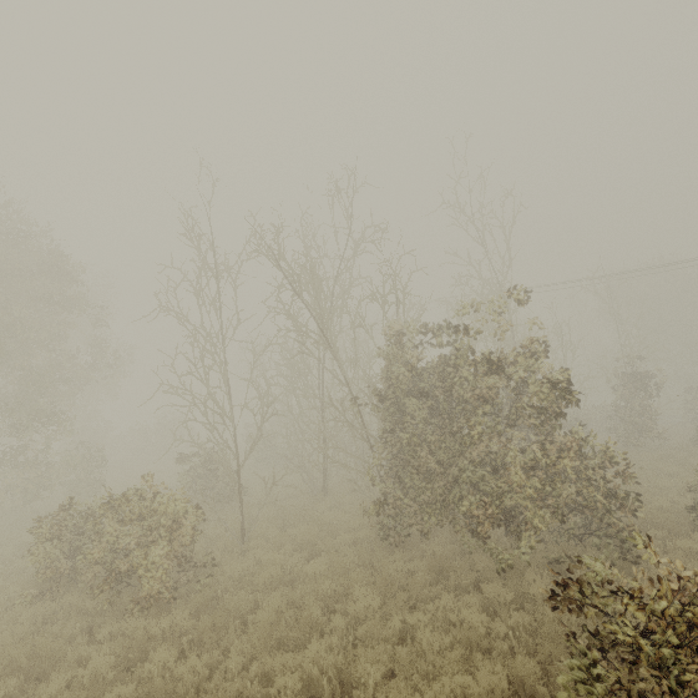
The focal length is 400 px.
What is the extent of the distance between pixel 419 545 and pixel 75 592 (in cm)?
831

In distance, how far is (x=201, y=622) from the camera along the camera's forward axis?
7.88 meters

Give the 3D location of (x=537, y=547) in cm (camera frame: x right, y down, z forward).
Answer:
(480, 503, 1001)

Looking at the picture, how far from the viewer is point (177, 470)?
90.1 feet

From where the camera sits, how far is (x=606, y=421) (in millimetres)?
27930

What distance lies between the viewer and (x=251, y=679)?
6.65m

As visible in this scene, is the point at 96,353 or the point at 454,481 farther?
the point at 96,353

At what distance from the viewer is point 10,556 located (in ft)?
43.0

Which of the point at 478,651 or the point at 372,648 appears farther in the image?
the point at 372,648

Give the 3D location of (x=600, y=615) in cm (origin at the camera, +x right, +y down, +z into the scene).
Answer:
(261, 276, 410)

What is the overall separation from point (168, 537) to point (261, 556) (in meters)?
2.41

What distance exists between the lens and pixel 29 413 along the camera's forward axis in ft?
57.9

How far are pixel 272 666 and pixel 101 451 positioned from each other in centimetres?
1708

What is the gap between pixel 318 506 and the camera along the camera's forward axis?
15407 millimetres

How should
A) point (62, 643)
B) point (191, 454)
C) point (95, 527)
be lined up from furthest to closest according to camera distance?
point (191, 454) → point (95, 527) → point (62, 643)

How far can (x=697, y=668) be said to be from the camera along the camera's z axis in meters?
3.69

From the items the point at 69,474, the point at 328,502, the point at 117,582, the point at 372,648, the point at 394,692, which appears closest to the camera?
the point at 394,692

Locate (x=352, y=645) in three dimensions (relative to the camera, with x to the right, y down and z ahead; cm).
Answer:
(8, 547, 755)

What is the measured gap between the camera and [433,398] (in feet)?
37.0

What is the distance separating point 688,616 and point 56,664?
9703mm

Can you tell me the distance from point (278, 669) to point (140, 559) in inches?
155

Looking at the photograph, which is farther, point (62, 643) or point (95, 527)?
point (95, 527)
